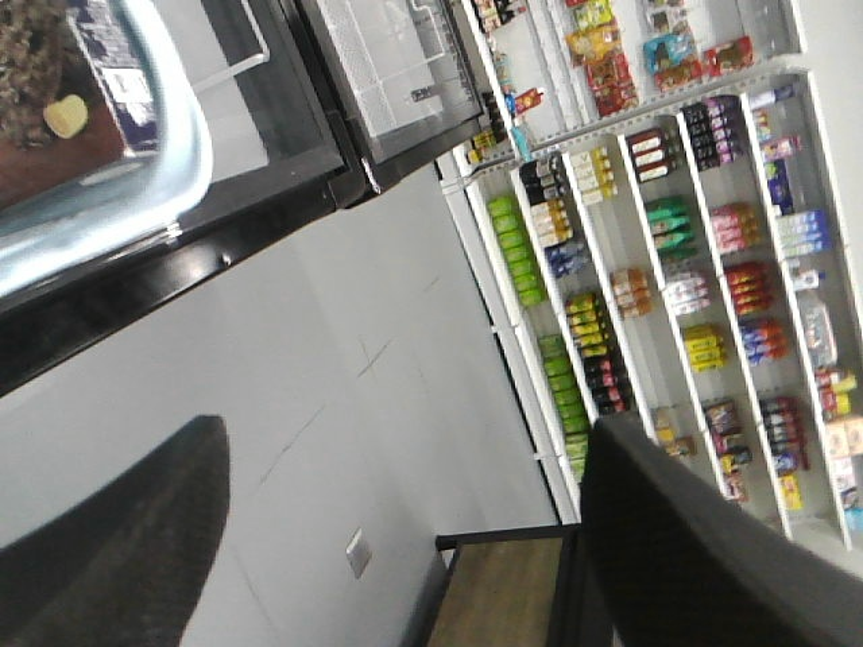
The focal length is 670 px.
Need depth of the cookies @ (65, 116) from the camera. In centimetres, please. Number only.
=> 30.8
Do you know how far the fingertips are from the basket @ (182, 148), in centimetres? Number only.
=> 26.8
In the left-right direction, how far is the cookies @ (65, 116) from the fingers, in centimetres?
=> 15.7 left
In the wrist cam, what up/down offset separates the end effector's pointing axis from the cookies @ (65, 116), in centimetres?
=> 3.5 up
